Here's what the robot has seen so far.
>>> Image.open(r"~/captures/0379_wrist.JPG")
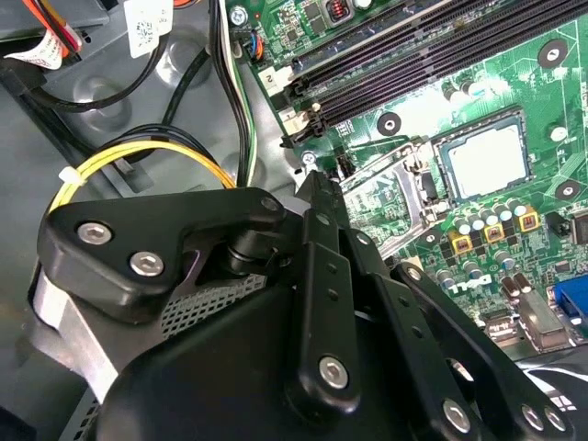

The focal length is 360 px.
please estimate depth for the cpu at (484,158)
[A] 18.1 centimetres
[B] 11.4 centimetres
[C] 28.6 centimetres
A
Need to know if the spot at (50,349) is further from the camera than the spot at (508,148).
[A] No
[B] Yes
A
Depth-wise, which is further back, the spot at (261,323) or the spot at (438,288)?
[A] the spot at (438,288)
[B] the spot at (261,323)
A
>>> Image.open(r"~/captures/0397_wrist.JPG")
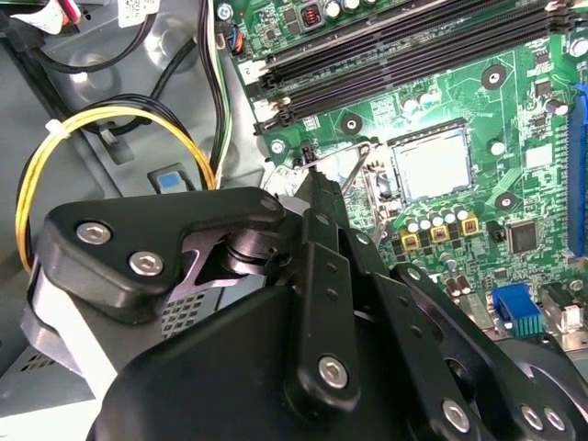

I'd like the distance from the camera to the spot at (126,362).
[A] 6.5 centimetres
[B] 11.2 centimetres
A
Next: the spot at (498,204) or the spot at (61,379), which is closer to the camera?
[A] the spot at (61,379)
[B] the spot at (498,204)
A
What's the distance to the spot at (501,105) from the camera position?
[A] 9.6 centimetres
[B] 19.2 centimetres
B
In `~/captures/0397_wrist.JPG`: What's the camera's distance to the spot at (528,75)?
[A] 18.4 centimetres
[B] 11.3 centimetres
A
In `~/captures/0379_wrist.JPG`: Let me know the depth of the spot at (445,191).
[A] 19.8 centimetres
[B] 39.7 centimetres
A
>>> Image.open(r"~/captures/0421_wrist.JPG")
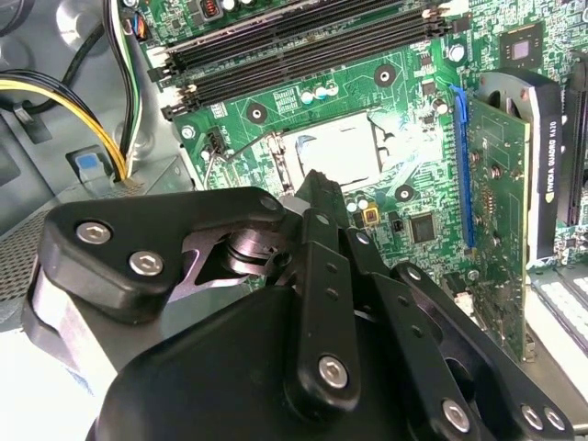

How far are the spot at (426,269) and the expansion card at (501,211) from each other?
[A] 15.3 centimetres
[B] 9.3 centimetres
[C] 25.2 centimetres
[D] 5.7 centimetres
B
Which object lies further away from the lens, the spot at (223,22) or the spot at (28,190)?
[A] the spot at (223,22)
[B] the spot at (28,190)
B
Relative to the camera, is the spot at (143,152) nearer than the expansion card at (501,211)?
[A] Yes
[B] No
B
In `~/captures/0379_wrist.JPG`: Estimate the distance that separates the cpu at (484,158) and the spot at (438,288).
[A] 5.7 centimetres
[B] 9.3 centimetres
B
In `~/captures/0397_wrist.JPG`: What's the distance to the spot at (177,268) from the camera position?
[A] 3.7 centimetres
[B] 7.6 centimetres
B
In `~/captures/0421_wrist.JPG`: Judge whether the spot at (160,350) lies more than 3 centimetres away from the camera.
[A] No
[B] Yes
B
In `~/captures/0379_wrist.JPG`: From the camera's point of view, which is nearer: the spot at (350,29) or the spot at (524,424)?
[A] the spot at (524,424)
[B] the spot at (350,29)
A
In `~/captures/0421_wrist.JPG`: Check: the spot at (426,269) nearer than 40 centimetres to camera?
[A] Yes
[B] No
A
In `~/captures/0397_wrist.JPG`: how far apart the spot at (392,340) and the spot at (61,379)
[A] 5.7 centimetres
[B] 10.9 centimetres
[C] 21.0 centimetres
B
